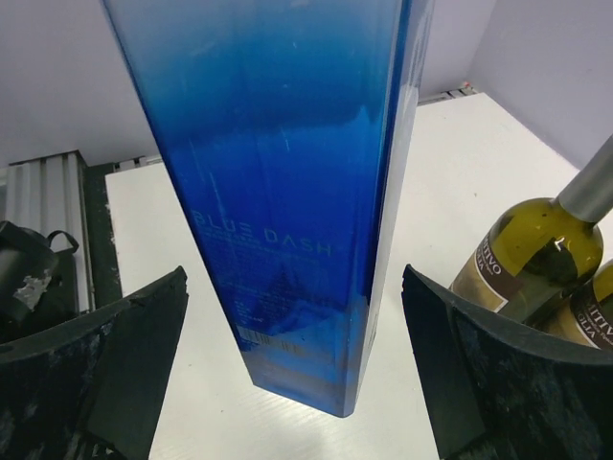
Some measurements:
Prompt: Which way is the brown label at [597, 330], left or right of the gripper jaws?
Response: right

Prompt: tcp to the brown label at [597, 330] along the approach axis, how far
Measure in cm. Roughly is fine.
Response: 3

Prompt: Measure the gap from the fingertips to the blue bottle. Measure in cm. Roughly is fine.
Response: 8

